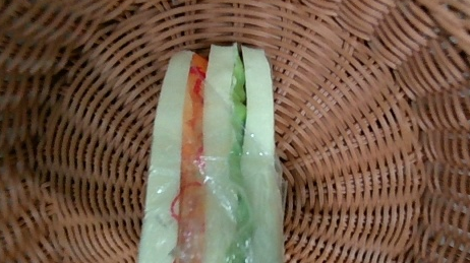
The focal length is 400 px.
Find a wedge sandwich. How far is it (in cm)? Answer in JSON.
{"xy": [212, 225], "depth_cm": 15.1}
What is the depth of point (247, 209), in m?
0.156
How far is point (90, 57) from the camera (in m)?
0.206
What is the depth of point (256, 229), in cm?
15.6
